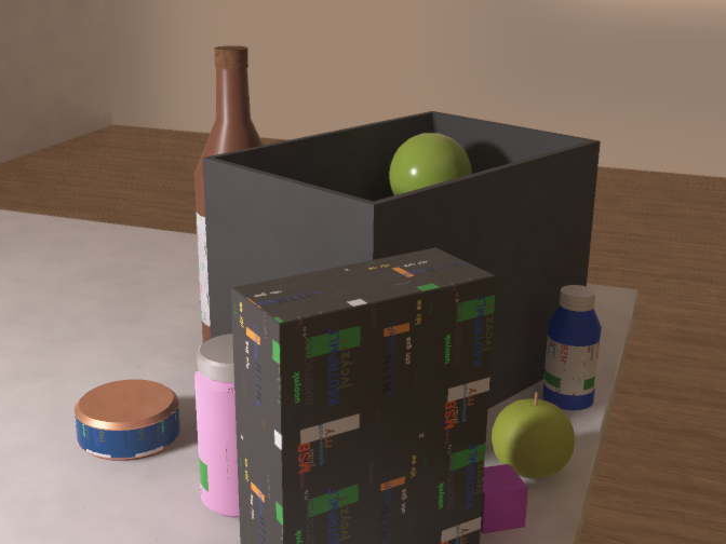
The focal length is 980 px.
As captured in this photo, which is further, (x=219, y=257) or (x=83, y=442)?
(x=219, y=257)

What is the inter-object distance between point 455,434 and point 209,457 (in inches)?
7.17

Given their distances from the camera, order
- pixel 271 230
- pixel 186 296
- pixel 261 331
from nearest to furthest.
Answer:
pixel 261 331, pixel 271 230, pixel 186 296

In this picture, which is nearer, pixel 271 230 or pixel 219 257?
pixel 271 230

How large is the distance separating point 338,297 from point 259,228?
238 mm

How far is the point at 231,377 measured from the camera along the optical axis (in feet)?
2.207

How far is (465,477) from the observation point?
2.151 feet

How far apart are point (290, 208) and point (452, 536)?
0.904ft

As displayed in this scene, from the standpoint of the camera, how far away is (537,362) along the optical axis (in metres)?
0.922

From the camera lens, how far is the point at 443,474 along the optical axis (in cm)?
64.4

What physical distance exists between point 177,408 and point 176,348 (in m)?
0.187

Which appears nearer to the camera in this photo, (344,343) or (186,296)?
(344,343)

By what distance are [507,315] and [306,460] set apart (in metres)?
0.335

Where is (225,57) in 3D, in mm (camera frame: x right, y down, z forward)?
(-122, -190, 870)

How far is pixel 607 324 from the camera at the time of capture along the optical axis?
106.6 cm

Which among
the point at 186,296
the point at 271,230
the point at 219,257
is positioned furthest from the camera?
the point at 186,296

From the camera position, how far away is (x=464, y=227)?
78.6cm

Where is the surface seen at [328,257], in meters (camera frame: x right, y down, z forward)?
(-0.026, -0.011, 0.749)

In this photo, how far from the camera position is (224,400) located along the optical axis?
2.221ft

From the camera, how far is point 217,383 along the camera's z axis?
2.227ft

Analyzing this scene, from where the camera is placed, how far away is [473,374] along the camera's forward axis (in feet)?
2.070

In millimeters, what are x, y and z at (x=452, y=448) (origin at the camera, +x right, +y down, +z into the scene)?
(58, 115, 641)

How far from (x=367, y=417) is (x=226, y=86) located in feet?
1.316
